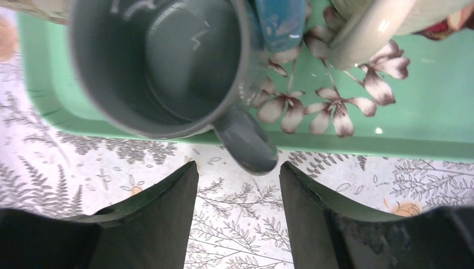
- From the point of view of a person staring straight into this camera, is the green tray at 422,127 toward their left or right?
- left
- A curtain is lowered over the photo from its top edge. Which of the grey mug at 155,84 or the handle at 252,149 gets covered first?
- the grey mug
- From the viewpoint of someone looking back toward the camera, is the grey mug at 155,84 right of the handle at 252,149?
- yes
